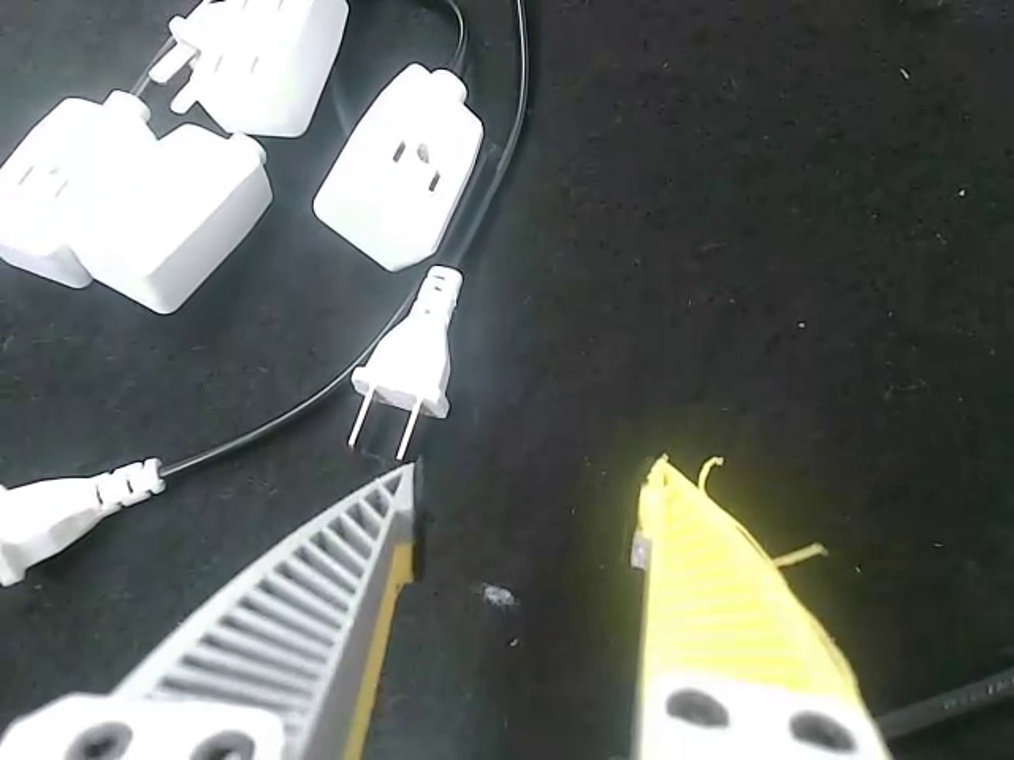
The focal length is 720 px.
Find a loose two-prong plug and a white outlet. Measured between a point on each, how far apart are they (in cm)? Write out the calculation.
Loose two-prong plug: at (404, 361), depth: about 17.7 cm
White outlet: at (400, 167), depth: about 18.4 cm
Offset in the image plane: about 5.0 cm
Depth offset = 18.4 - 17.7 = 0.7 cm
Total distance = sqrt(offset in the image plane^2 + depth offset^2) = sqrt(5.0^2 + 0.7^2) = 5.0 cm
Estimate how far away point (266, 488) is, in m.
0.179
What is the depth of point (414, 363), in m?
0.177
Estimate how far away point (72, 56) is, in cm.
23.6
